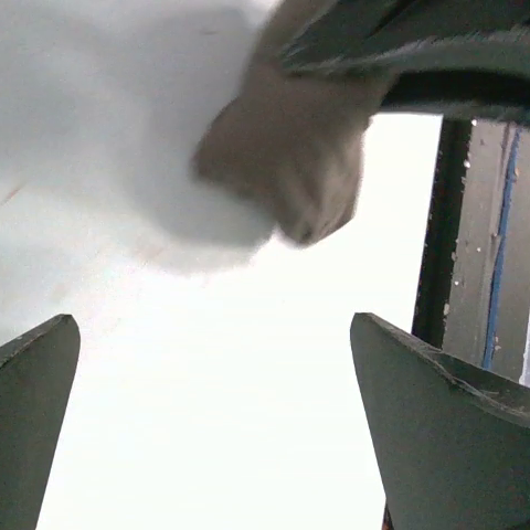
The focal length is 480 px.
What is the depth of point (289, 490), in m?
0.24
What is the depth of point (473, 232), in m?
0.34
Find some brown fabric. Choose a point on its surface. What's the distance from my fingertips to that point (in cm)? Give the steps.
Where the fingertips would meet: pixel (212, 326), depth ≈ 14.9 cm
Brown fabric: pixel (277, 151), depth ≈ 17.8 cm
Forward = object depth - fingertip depth = 17.8 - 14.9 = 2.9 cm
Right of the fingertips ≈ 2.4 cm
Down from the fingertips ≈ -6.2 cm
Straight-line distance = √(forward² + right² + down²) = √(2.9² + 2.4² + (-6.2)²) = 7.3 cm
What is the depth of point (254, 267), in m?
0.22
